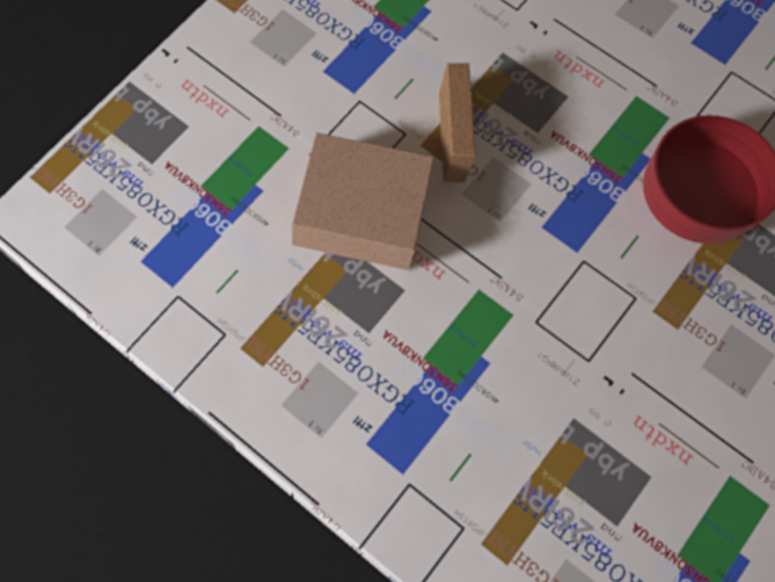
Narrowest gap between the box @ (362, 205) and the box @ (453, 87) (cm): 1.4
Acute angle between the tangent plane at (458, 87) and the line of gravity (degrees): 90
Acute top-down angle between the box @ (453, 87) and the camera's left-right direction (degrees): 89
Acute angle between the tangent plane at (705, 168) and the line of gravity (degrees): 90
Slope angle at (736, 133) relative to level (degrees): 85
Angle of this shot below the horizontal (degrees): 69
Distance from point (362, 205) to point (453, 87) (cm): 13.0
